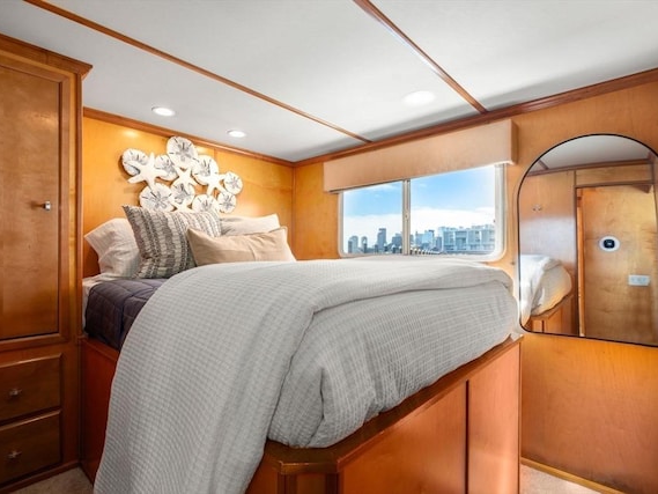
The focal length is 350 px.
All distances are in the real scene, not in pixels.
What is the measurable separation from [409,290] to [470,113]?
177 cm

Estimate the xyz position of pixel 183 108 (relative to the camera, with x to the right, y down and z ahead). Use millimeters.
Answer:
(-945, -900, 2272)

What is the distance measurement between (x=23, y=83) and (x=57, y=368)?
1.33 meters

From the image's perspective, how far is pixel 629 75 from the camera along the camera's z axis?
1805 mm

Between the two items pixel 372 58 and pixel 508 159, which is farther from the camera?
pixel 508 159

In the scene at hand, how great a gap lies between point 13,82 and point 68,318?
1.10 meters

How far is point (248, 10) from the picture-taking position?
1.35 m

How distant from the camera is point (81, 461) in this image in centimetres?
174

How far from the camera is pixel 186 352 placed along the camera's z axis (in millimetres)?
866

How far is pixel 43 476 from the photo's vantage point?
1.64m

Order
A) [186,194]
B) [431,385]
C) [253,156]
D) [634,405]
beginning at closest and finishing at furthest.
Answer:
1. [431,385]
2. [634,405]
3. [186,194]
4. [253,156]

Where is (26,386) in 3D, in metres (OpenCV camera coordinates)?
(-1.38, 0.64, 1.59)

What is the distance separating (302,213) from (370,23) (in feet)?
7.51

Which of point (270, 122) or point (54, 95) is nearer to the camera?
point (54, 95)

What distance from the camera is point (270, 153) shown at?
332 cm

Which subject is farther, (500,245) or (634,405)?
(500,245)

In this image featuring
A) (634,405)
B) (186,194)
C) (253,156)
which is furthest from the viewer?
(253,156)

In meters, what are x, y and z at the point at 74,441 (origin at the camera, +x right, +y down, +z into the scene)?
(-1.27, 0.97, 1.74)

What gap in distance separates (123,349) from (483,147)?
2225 millimetres

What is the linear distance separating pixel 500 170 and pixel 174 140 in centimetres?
236

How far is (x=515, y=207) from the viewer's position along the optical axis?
7.27 ft

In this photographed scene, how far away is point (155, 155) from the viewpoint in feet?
8.56

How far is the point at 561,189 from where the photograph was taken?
79.9 inches
